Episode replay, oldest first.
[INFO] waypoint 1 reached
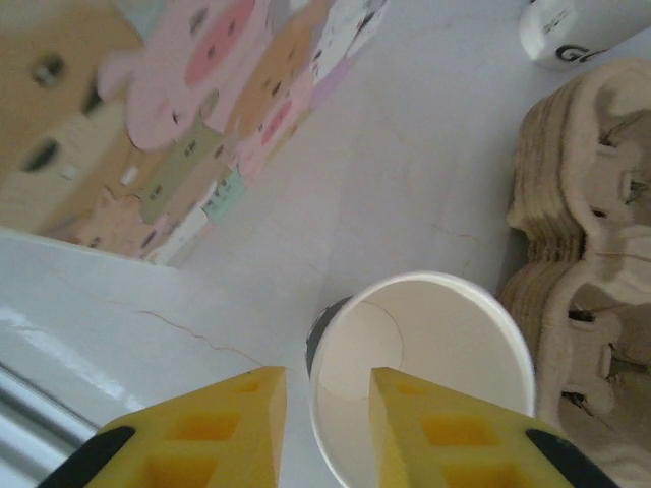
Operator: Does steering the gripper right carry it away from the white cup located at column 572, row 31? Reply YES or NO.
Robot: NO.
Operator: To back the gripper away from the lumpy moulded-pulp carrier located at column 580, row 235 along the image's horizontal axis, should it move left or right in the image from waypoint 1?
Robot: Left.
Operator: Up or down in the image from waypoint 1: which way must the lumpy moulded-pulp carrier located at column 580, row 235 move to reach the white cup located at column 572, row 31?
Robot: Up.
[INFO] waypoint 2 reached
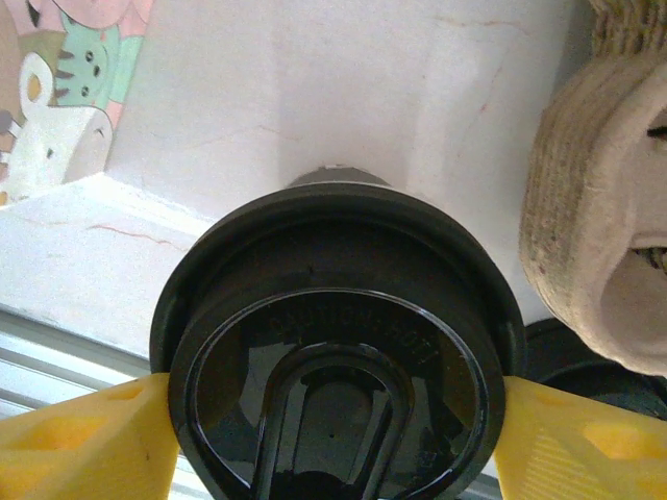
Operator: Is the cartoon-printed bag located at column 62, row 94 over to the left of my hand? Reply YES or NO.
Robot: YES.
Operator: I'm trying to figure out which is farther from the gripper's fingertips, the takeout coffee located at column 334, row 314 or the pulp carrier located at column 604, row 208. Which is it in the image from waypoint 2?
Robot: The pulp carrier.
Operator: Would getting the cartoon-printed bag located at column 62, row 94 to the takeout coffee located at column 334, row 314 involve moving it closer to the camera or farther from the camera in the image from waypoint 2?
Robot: Closer.
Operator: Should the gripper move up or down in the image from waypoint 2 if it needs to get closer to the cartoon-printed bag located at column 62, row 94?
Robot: Up.
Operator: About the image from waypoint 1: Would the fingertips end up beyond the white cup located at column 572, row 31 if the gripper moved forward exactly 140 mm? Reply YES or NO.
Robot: NO.
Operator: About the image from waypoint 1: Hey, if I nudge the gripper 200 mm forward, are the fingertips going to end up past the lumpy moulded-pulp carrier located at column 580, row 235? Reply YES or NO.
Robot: YES.
